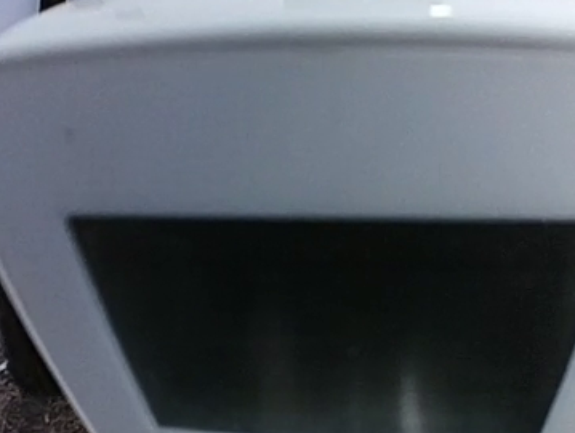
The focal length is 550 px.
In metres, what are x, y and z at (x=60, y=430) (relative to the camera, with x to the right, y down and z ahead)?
(-0.234, 0.215, 0.499)

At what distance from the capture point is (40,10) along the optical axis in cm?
73.8

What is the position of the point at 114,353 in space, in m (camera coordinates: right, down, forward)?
(-0.018, 0.014, 0.053)

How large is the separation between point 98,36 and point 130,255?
0.061 feet

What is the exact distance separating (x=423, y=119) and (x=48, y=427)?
573 mm

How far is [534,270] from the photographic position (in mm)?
41

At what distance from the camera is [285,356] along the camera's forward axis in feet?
0.164

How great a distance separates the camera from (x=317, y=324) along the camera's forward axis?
4.7 cm

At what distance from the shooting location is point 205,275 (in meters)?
0.046

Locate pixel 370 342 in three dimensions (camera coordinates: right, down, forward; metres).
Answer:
(0.007, 0.011, 0.048)

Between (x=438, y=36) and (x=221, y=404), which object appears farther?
(x=221, y=404)

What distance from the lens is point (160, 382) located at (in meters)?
0.054

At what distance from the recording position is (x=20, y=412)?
1.664ft

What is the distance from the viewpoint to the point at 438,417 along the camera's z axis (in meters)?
0.052

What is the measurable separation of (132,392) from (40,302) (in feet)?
0.045

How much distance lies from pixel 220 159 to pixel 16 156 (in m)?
0.018

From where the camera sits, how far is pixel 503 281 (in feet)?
0.139

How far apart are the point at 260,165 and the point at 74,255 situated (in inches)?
0.79
